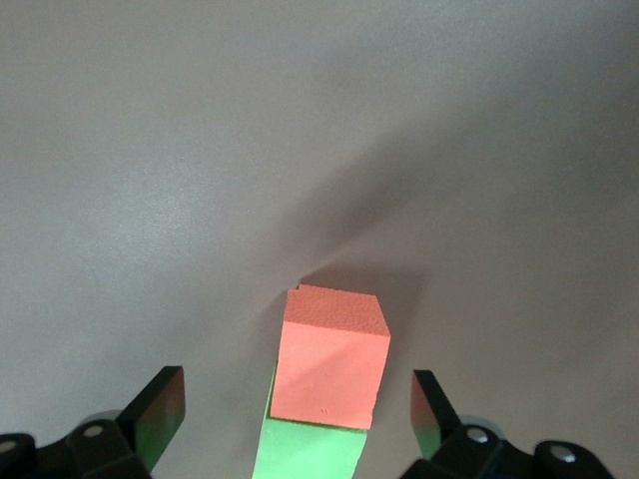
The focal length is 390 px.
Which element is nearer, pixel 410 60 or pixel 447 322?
pixel 410 60

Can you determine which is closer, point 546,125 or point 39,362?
point 546,125

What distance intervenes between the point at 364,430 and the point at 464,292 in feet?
0.369

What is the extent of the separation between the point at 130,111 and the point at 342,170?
0.133m

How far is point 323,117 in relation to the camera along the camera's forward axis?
0.763 ft

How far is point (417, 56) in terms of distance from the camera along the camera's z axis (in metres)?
0.223

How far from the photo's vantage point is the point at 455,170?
24.2cm

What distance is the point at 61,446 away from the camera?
0.341 feet

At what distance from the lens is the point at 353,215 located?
25.0cm

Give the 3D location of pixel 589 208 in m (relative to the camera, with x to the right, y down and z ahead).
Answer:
(0.174, -0.023, 0.250)

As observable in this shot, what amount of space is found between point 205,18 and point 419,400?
8.81 inches

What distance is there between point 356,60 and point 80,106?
16.7 cm

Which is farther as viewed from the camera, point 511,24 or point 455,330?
point 455,330

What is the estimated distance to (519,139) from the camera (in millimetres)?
237

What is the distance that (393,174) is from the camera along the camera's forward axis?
0.795 feet

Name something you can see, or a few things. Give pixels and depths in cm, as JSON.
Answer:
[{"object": "orange block", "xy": [329, 364], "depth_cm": 21.2}, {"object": "green cube", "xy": [311, 454], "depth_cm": 22.9}]

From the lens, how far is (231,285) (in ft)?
0.862

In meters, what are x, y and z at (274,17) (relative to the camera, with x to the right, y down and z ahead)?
(-0.027, -0.128, 0.217)
